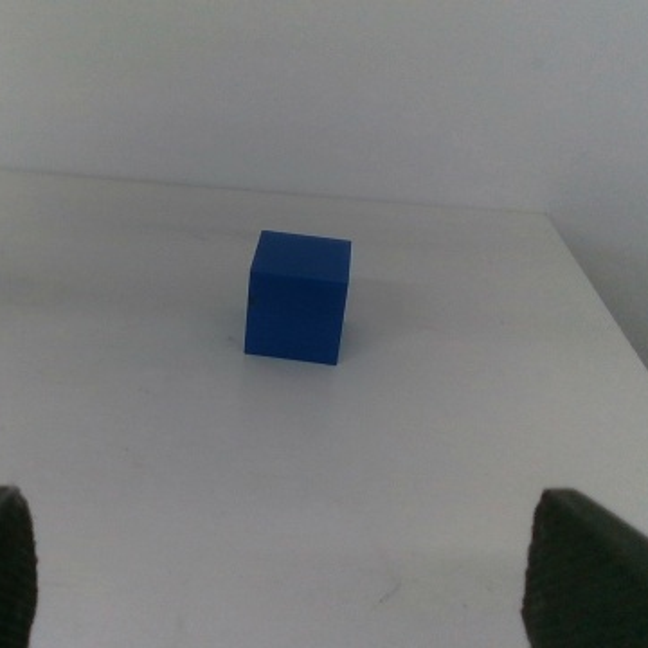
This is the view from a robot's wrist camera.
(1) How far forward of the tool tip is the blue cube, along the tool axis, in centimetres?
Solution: 30.0 cm
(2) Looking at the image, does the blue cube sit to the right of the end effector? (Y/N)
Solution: Y
